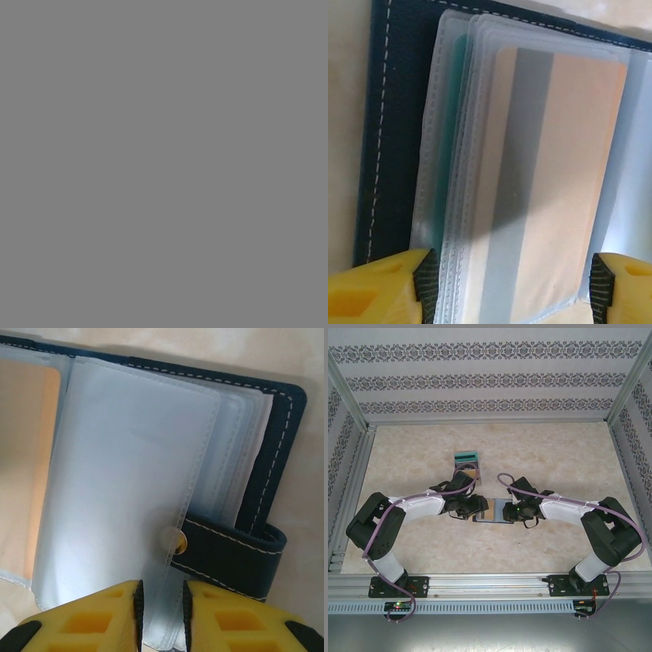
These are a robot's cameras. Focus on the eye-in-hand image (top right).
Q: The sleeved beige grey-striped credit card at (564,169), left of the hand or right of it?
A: right
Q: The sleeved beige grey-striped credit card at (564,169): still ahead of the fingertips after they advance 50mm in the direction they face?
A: no
